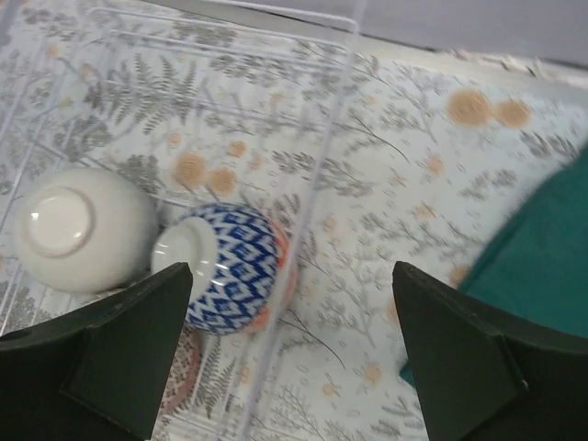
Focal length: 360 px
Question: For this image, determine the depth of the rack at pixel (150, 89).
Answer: about 16.2 inches

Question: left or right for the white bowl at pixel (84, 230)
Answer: left

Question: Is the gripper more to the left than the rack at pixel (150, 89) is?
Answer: no

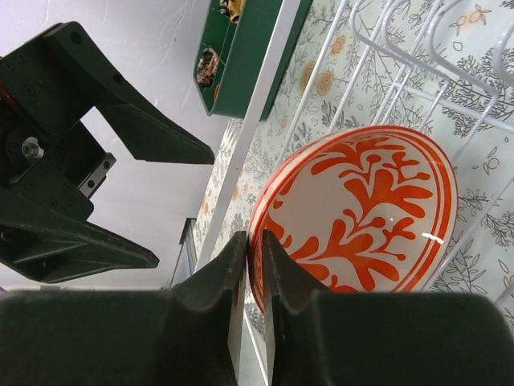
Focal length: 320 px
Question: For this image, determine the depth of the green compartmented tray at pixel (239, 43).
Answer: about 15.1 inches

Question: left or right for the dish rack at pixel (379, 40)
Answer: right

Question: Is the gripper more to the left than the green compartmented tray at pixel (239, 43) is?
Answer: no

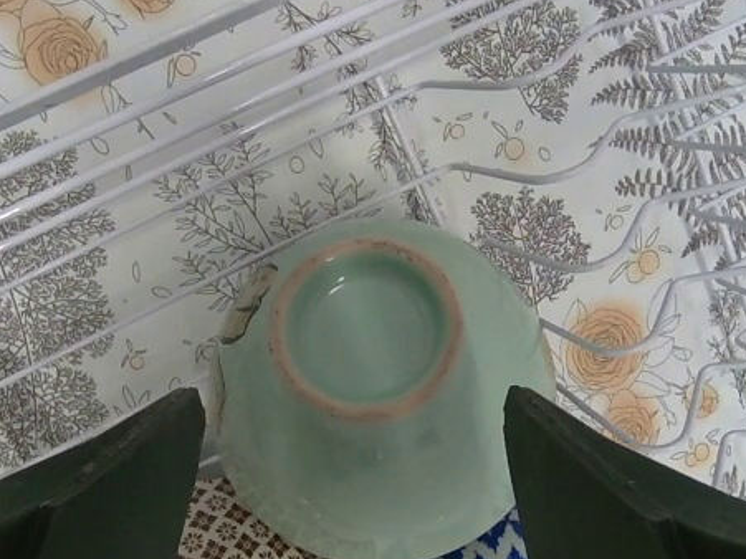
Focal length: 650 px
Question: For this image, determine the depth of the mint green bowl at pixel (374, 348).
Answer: about 6.8 inches

